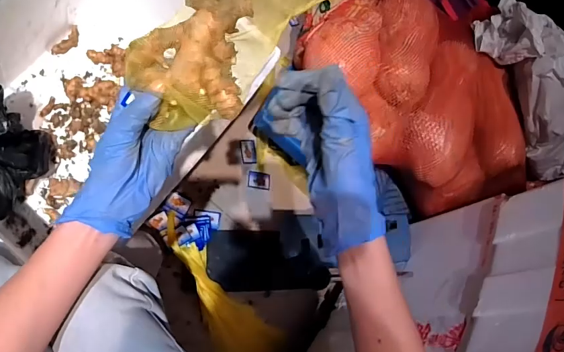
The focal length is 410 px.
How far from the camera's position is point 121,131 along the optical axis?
0.30 meters

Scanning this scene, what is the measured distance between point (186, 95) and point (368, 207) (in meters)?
0.16

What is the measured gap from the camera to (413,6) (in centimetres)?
82.2

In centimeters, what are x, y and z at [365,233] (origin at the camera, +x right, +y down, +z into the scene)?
(6.4, 4.3, 30.6)

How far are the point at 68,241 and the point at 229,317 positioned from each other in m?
0.59

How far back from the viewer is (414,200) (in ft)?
3.15

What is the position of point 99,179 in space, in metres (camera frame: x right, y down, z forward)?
(-0.146, 0.004, 0.307)

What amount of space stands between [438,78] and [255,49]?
56.3 centimetres

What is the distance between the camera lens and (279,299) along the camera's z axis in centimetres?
90.7

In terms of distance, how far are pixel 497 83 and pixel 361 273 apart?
2.258ft

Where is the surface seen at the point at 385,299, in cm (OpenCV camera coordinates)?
(9.3, 10.2, 33.3)

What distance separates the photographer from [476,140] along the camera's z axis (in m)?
0.80

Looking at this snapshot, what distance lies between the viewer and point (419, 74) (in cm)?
74.6

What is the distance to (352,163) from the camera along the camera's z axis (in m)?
0.30

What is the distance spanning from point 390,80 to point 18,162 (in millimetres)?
708

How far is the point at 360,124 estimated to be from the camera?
31.0 cm

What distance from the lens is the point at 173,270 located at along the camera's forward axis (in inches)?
32.92
